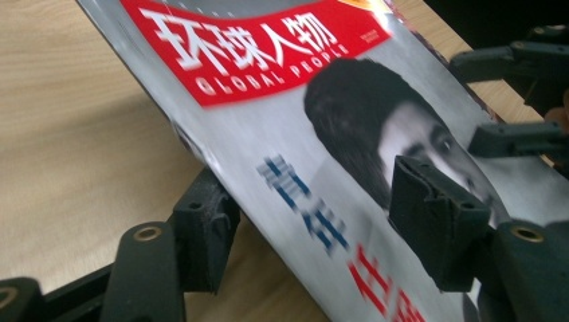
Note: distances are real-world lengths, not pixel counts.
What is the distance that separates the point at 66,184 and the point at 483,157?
217 millimetres

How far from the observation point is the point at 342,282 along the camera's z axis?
10.2 centimetres

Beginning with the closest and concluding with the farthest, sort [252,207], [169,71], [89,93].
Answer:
[252,207] < [169,71] < [89,93]

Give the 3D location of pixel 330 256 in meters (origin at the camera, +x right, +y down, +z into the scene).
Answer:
(0.016, 0.033, 0.100)

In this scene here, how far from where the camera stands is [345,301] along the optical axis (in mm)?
89

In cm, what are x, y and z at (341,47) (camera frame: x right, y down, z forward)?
(3.5, -7.1, 18.1)

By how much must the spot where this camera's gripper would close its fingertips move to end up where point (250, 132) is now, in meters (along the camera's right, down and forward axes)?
(-0.022, -0.017, -0.013)

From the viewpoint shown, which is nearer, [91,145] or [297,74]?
[91,145]

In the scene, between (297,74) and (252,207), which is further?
(297,74)

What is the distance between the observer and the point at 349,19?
198 millimetres

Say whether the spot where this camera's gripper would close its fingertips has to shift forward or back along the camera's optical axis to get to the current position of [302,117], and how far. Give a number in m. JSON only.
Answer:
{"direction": "forward", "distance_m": 0.027}

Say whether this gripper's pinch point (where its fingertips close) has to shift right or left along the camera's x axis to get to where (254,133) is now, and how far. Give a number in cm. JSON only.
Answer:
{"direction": "left", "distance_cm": 2.0}

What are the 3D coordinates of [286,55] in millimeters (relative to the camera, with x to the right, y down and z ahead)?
(1, -56, 156)

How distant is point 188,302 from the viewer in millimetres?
114

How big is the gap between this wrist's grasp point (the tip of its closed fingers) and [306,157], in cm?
0.9

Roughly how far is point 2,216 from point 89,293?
7.6 cm

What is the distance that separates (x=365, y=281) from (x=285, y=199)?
2.05 inches

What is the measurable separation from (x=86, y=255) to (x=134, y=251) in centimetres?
6.9

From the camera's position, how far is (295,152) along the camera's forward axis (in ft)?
0.371

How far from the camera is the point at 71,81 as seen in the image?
140 millimetres

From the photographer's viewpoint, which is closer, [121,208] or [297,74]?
[121,208]

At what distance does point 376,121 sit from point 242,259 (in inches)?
3.97

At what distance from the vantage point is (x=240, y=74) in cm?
13.4

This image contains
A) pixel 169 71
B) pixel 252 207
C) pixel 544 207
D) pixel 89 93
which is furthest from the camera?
pixel 544 207

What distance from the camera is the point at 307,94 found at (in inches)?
5.88

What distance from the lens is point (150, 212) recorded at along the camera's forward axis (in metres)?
0.126

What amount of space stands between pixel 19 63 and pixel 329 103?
0.486 feet
